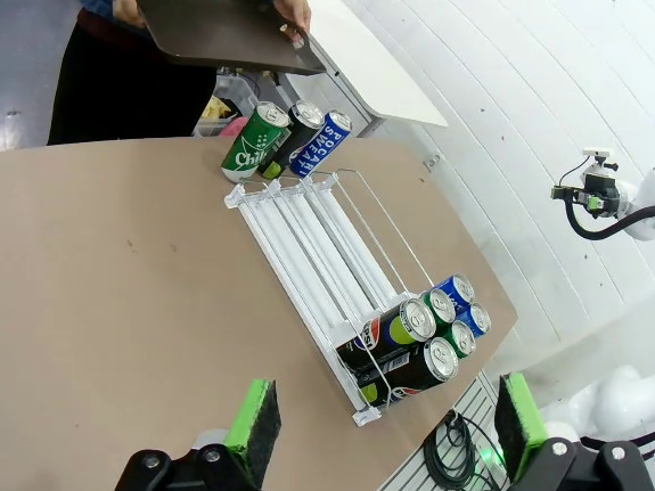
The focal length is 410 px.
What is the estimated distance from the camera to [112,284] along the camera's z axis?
420mm

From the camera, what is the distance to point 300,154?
2.333ft

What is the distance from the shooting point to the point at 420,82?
208.7 cm

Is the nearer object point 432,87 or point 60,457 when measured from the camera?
point 60,457

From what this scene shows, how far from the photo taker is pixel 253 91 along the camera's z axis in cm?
211.1

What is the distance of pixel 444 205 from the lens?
1068mm

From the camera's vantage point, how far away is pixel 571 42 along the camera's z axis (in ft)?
4.986

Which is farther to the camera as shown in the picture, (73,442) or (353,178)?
(353,178)

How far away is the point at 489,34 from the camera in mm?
1781

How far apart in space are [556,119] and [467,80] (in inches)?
19.79

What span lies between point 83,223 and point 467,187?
1.917m

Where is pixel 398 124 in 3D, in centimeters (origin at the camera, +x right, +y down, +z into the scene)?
(39.4, -67.6, 222.5)

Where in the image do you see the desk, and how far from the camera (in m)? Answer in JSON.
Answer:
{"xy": [99, 299], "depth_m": 0.402}

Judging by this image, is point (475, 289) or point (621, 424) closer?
point (621, 424)

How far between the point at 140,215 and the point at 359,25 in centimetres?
158.2

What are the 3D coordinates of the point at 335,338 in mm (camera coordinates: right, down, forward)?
(11, 131, 570)

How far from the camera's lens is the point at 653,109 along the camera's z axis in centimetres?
132.8

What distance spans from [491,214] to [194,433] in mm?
1897
